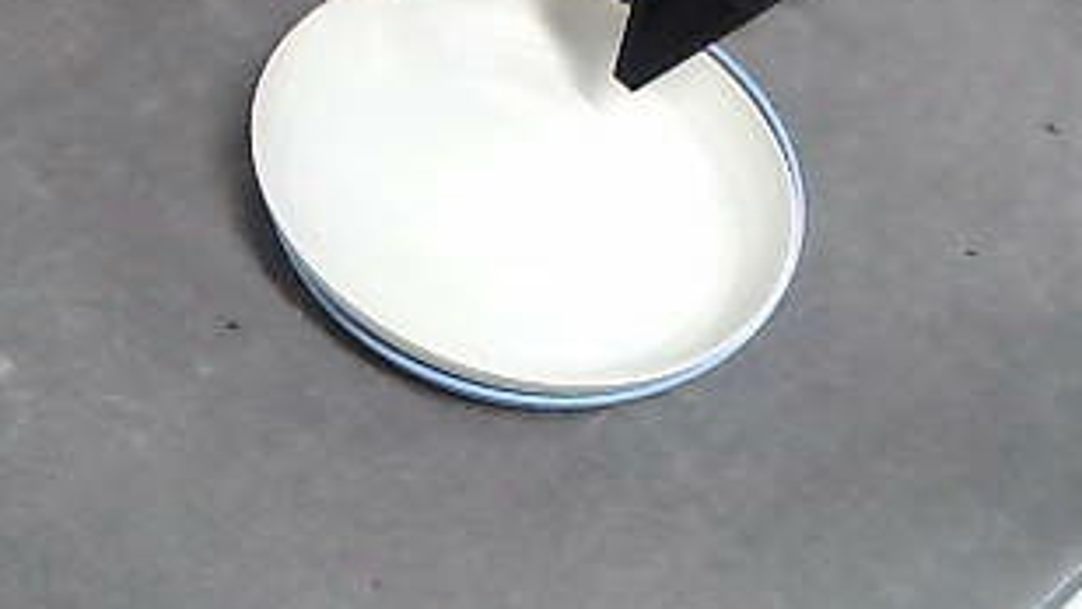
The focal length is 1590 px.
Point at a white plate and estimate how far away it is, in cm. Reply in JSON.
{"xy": [544, 229], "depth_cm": 58.1}
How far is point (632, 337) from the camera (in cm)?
55.8
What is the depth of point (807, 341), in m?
0.58
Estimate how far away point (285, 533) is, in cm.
51.8
